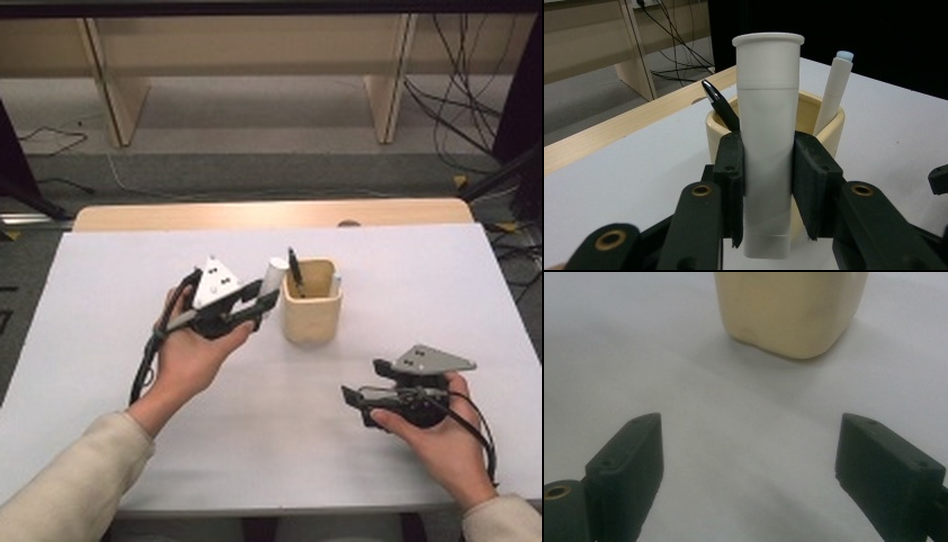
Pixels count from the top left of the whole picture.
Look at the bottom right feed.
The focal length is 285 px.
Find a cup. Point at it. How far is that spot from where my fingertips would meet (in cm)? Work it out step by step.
Where the fingertips would meet: at (748, 429), depth ≈ 11.2 cm
Cup: at (791, 300), depth ≈ 15.7 cm
Forward = object depth - fingertip depth = 15.7 - 11.2 = 4.5 cm
Right of the fingertips ≈ 2.8 cm
Down from the fingertips ≈ -6.8 cm
Total distance = sqrt(forward^2 + right^2 + down^2) = sqrt(4.5^2 + 2.8^2 + (-6.8)^2) = 8.6 cm
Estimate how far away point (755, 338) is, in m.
0.20
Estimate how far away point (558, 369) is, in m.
0.22
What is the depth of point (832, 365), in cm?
19.0
